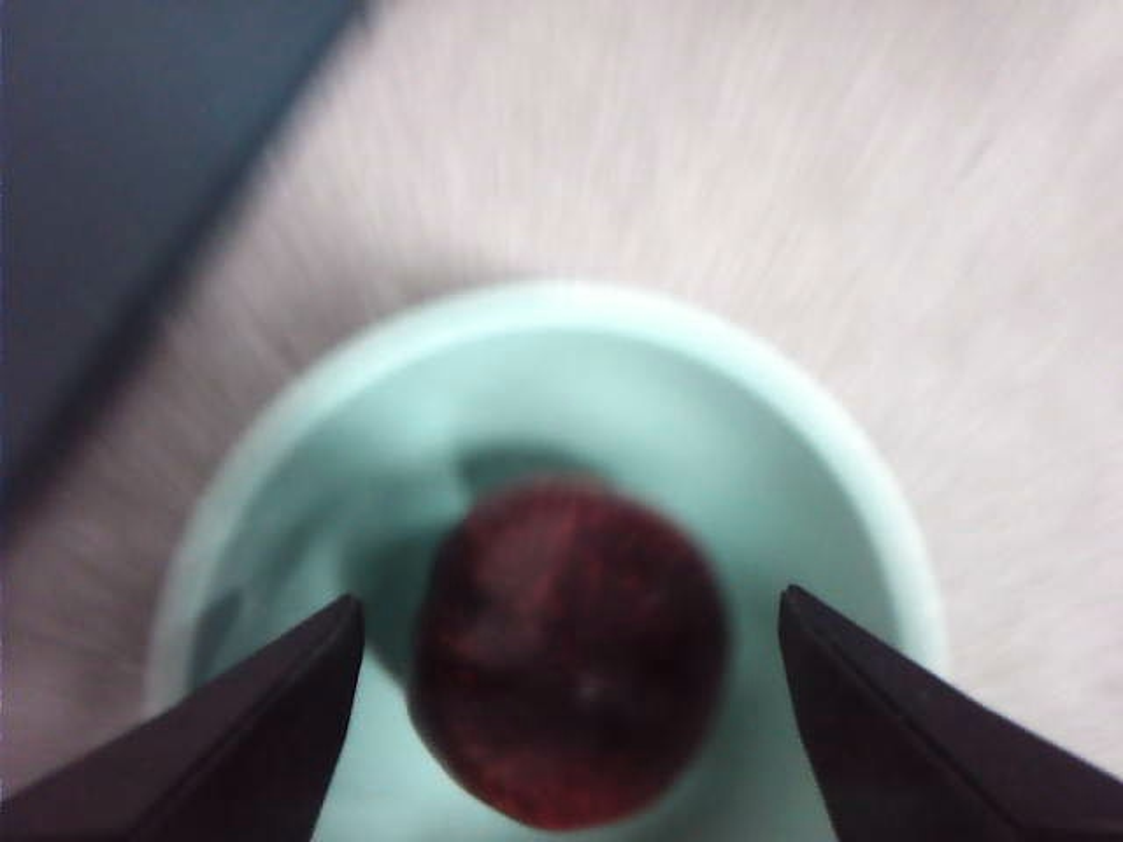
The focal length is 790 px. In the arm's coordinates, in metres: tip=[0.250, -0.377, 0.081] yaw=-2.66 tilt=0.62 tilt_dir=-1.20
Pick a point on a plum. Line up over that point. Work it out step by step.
Plum: at (571, 648)
Where the gripper would land: (581, 613)
Offset right in the image ≈ -0.001 m
Offset up in the image ≈ -0.005 m
Image right, in the arm's axes = (cos(yaw), sin(yaw)) = (cos(-2.66), sin(-2.66)) = (-0.886, -0.463)
Image up, in the arm's axes = (-sin(yaw), cos(yaw)) = (0.463, -0.886)
Move = offset right * image right + offset up * image up = -0.001 * (-0.886, -0.463) + (-0.005) * (0.463, -0.886) = (-0.001, 0.005) m
Target = tip + move = (0.250, -0.377) + (-0.001, 0.005) = (0.249, -0.372) m
Distance to move = sqrt((-0.001)^2 + 0.005^2) = 0.005 m
Already lined up (within 0.02 m)? 0.005 < 0.02, so yes
